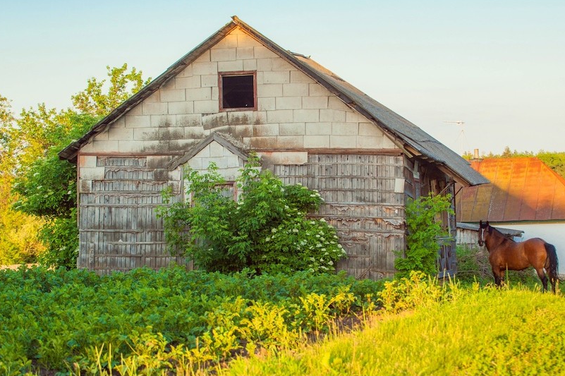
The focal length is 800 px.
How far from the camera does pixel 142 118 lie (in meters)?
19.1

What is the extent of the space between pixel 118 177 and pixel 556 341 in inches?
479

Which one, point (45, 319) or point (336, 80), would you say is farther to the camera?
point (336, 80)

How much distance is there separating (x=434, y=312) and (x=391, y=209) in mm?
6834

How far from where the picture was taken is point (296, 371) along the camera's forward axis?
7.60 m

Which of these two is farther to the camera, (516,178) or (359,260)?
(516,178)

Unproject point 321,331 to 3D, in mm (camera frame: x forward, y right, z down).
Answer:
(10314, 502, 1852)

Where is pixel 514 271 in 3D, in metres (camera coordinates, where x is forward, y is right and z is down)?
(24.99, 7.31, 2.64)

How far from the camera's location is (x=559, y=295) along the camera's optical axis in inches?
568

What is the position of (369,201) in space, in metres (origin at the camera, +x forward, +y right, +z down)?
(17.69, 1.92, 0.30)

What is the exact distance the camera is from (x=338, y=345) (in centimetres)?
846

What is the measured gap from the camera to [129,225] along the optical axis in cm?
1892

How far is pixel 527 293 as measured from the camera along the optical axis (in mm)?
13310

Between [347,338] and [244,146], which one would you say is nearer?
[347,338]

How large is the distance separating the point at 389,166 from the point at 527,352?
9.12 meters

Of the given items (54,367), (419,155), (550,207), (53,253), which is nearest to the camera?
(54,367)

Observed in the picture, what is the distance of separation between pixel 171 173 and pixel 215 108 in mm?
1853

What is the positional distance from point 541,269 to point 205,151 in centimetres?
804

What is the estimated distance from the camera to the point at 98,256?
19.1 metres

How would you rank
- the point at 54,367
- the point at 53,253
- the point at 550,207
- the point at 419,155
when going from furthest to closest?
the point at 550,207 → the point at 53,253 → the point at 419,155 → the point at 54,367

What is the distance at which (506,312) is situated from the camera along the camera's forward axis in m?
11.2

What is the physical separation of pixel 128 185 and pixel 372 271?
6140 millimetres

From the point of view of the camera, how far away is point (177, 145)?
1887cm
